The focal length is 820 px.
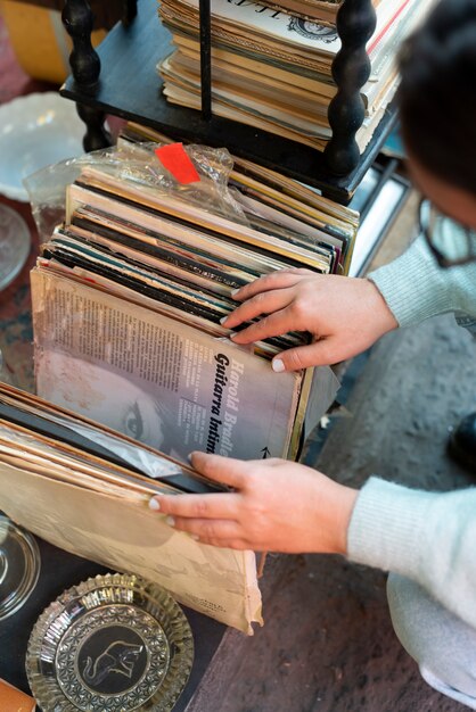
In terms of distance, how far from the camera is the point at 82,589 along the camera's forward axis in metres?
0.99

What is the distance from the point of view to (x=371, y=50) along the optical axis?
984mm

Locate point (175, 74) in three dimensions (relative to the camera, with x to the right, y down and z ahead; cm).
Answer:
(-8, -38, 111)

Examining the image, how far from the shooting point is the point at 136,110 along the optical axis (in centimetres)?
112

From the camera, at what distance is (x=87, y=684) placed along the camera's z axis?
941 millimetres

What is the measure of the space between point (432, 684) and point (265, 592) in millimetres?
377

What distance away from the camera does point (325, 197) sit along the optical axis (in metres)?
1.08

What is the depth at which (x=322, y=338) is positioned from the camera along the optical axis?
997 mm

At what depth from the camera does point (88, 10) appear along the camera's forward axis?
1074 mm

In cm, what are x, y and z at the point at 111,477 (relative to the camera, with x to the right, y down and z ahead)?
(-12, 12, 80)

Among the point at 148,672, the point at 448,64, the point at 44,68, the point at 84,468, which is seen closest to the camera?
the point at 448,64

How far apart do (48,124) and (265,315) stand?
1.02 m

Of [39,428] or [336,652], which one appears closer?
[39,428]

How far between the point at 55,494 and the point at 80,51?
0.61 metres

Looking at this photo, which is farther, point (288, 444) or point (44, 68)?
point (44, 68)

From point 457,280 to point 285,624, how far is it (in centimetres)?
58

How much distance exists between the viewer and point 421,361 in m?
1.57

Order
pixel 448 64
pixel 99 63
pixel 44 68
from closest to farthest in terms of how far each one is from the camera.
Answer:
pixel 448 64, pixel 99 63, pixel 44 68

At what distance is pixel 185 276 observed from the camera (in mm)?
1024

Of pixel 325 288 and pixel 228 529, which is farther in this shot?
pixel 325 288

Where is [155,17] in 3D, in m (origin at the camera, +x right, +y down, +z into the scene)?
(-0.13, -0.52, 1.25)

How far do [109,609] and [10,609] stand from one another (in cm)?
12

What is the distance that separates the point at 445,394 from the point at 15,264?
87cm
